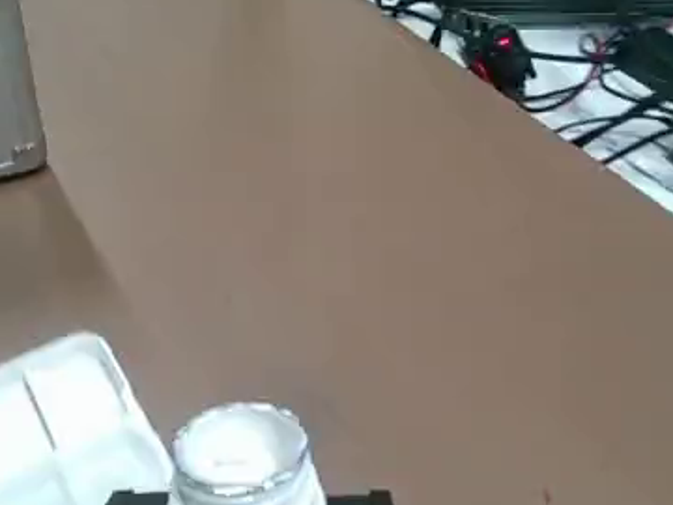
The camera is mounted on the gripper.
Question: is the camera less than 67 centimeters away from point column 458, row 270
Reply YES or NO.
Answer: YES

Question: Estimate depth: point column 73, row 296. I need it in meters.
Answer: 0.373 meters

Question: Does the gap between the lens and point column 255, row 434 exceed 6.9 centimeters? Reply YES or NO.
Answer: YES

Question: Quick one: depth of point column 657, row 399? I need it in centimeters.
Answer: 37.4 centimeters

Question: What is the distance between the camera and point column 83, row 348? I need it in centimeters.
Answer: 32.4 centimeters

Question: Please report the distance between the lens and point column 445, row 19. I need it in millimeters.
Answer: 655 millimeters

